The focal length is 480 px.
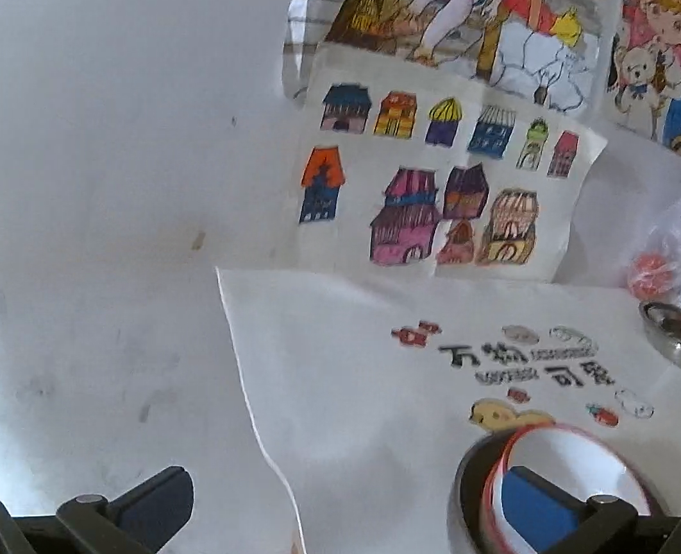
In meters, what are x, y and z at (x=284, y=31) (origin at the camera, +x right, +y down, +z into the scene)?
(-0.052, -0.232, 0.405)

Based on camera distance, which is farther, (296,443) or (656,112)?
(656,112)

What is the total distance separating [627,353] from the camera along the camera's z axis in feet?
1.53

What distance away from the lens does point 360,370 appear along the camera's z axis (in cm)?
36.1

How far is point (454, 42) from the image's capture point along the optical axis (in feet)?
1.49

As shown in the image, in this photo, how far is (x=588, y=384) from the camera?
394mm

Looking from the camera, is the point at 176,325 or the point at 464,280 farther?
the point at 464,280

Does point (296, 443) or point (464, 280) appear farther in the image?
point (464, 280)

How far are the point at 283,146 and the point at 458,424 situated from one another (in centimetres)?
30.1

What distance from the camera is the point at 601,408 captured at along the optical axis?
0.36 metres

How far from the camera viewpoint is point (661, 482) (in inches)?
10.97

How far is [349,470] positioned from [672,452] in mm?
282

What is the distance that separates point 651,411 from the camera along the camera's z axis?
1.197 ft

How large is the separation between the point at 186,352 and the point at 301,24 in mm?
366

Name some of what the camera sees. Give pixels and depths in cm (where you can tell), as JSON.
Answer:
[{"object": "printed white cloth", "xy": [354, 375], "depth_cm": 35.4}, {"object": "white bowl", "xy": [566, 484]}, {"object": "wider dark plate", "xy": [467, 491], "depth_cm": 19.4}]

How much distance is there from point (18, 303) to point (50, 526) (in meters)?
0.45

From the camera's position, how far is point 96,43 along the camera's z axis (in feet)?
1.17

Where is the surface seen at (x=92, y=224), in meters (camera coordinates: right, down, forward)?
(-0.241, -0.059, 0.426)
